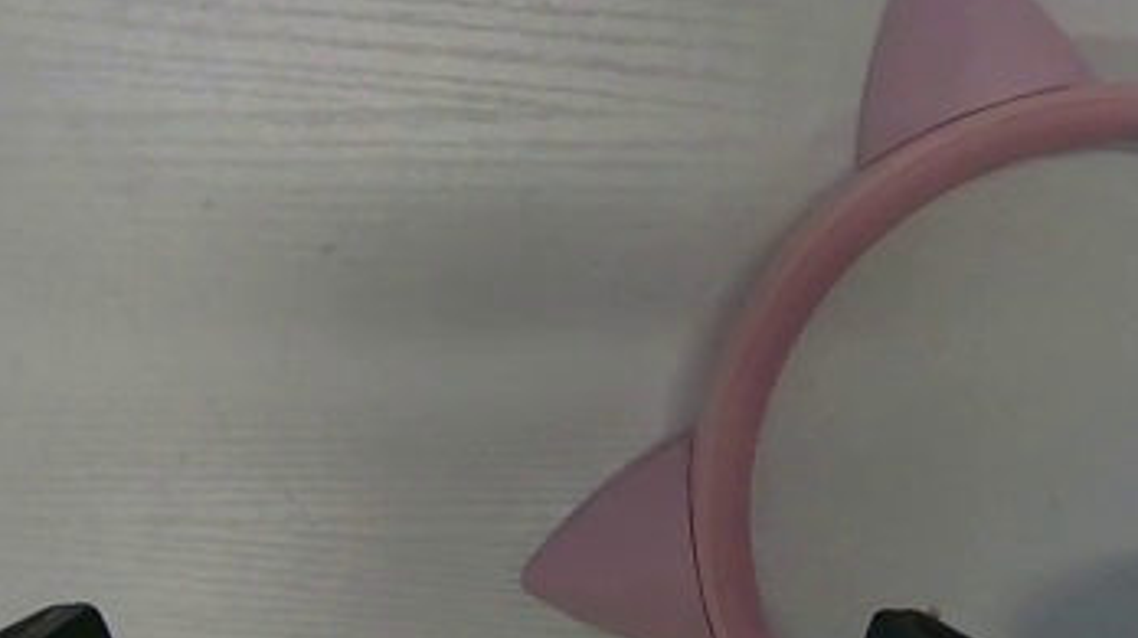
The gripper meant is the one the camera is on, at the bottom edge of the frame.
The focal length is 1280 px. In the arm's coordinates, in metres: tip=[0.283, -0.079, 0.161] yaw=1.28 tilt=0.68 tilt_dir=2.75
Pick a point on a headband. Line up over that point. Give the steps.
Headband: pixel (747, 361)
Spot straight below the gripper: (458, 426)
Gap right in the image ≈ 0.065 m
Gap up in the image ≈ 0.015 m
Image right, in the arm's axes = (cos(yaw), sin(yaw)) = (cos(1.28), sin(1.28)) = (0.287, 0.958)
Image up, in the arm's axes = (-sin(yaw), cos(yaw)) = (-0.958, 0.287)
Move = gap right × image right + gap up × image up = 0.065 × (0.287, 0.958) + 0.015 × (-0.958, 0.287) = (0.004, 0.067) m
Goal = tip + move = (0.283, -0.079) + (0.004, 0.067) = (0.287, -0.012) m
Length of the move = √(0.004² + 0.067²) = 0.067 m
Lined up before moving (within 0.02 m)? 0.067 ≥ 0.02, so no
